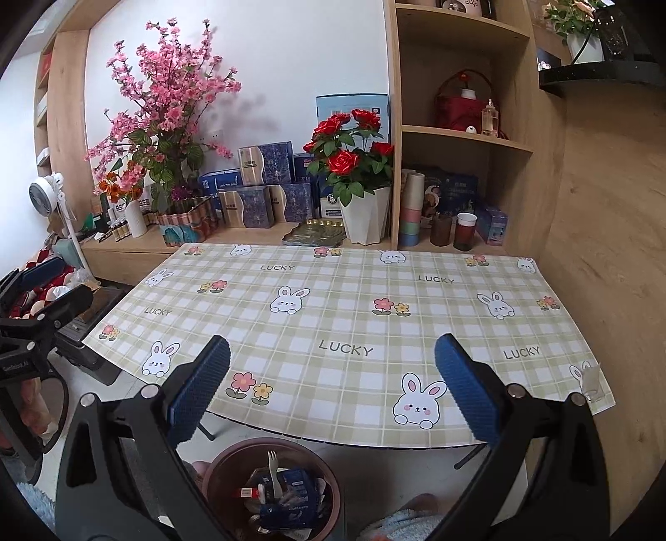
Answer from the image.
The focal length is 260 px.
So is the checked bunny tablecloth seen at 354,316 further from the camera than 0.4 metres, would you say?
yes
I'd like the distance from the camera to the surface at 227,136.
roughly 1.022 metres
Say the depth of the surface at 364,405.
roughly 0.333 metres
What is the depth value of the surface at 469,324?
roughly 0.454 metres
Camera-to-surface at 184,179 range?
roughly 1.069 metres
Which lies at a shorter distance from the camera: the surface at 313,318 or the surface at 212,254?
the surface at 313,318
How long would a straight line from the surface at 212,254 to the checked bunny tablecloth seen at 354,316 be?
roughly 0.520 metres
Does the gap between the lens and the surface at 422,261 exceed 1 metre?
no
